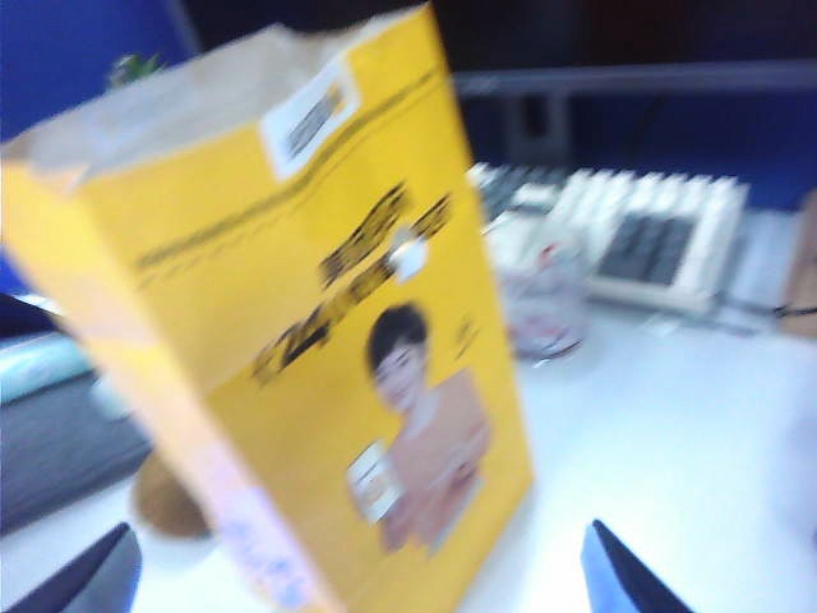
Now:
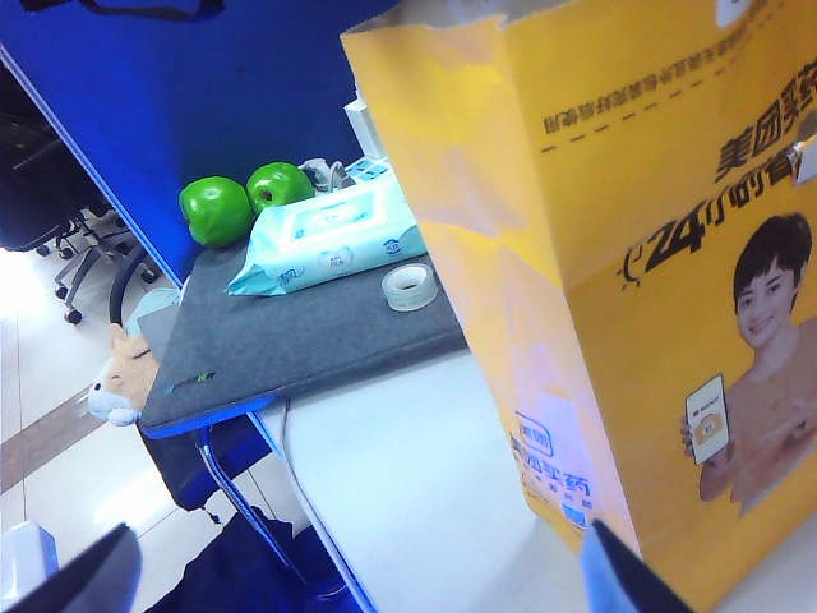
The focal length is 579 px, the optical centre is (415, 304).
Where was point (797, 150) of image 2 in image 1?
[395, 255]
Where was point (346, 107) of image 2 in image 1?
hidden
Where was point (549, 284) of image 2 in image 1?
[187, 396]
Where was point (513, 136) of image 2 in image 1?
[113, 272]
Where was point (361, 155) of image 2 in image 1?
hidden
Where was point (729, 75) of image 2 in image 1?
[314, 207]
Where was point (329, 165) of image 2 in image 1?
hidden
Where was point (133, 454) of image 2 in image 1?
out of view
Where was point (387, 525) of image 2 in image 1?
out of view
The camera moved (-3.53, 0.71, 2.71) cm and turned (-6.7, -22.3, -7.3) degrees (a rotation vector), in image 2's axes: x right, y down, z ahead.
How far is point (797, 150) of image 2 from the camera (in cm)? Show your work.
In image 1: (395, 255)
Lens distortion: small
Corrected for the turn = (395, 255) rotated by (6.7, 22.3, 7.3) degrees = (643, 192)
Disparity in x = 643 − 797 = -154 px
Pixels from centre = 643 − 415 = 228 px
Depth = (focal length × move right − pixels from centre × move ahead) ÷ disparity = (579 × (-3.53) − 228 × 2.71) ÷ (-154) = (-2043.87 − 617.88) ÷ (-154) = -2661.75 ÷ (-154) = 17.3 cm
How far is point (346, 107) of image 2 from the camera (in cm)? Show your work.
In image 1: hidden, so can't triangulate
Depth by eye ≈ 74.9 cm
